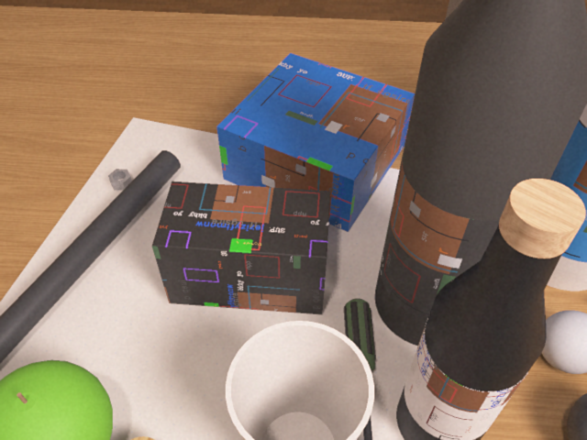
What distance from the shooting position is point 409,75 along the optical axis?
0.685 metres

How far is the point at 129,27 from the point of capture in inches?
29.57

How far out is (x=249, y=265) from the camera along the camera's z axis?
42.4 cm

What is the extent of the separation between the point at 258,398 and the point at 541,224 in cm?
21.9

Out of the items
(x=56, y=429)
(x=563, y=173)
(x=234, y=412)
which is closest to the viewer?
(x=234, y=412)

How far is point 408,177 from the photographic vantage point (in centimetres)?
35.0

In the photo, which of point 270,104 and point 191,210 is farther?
point 270,104

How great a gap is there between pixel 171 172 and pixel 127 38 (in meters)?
0.276

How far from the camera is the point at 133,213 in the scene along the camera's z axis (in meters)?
0.520

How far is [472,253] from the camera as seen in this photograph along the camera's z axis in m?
0.356

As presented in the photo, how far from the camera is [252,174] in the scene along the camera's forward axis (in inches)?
21.19

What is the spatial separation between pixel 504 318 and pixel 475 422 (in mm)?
99

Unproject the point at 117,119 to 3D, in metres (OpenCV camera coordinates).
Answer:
(-0.192, -0.110, 0.630)

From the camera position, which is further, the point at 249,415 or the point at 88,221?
the point at 88,221

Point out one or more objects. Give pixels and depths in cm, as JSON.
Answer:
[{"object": "box", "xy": [244, 247], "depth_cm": 41.4}]

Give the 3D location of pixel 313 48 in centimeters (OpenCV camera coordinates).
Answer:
(2.5, -21.6, 72.1)

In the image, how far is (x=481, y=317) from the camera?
27.8cm

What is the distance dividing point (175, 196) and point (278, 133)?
4.59 inches
